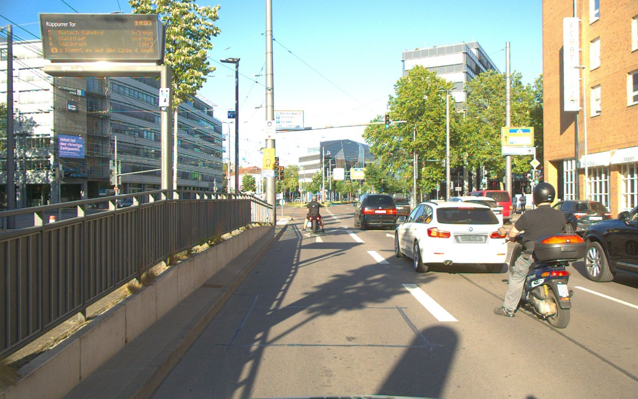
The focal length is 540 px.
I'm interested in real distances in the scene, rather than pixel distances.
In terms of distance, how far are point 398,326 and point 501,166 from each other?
76687 millimetres

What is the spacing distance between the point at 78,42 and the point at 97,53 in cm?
29

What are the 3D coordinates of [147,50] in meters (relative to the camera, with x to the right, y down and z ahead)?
(-2.53, -2.00, 7.68)

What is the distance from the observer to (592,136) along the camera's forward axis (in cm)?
3344

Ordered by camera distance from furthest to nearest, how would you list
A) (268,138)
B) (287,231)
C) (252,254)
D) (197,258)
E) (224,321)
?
(268,138), (287,231), (252,254), (197,258), (224,321)

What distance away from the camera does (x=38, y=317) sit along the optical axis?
364 cm

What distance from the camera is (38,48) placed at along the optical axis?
23.9 feet

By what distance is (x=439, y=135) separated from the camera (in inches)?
3084

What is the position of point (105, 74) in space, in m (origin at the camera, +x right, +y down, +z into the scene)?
(-3.10, -1.64, 7.61)

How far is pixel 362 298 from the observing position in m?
8.39

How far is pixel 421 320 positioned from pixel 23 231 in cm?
487

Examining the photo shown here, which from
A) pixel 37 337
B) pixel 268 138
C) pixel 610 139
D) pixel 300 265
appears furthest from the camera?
pixel 610 139

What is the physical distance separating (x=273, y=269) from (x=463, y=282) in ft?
13.2

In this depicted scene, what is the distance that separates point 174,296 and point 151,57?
10.9ft

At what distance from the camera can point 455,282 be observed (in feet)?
33.3

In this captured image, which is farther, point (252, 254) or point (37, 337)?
point (252, 254)

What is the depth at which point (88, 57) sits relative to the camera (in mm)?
7651

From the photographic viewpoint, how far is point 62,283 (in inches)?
158

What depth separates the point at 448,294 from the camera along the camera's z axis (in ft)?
29.4

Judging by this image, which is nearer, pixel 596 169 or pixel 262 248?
pixel 262 248

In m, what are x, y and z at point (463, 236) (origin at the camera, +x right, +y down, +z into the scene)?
(2.76, 0.77, 10.65)

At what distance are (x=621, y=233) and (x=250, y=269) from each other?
697 cm

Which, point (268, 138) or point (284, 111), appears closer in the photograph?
point (268, 138)
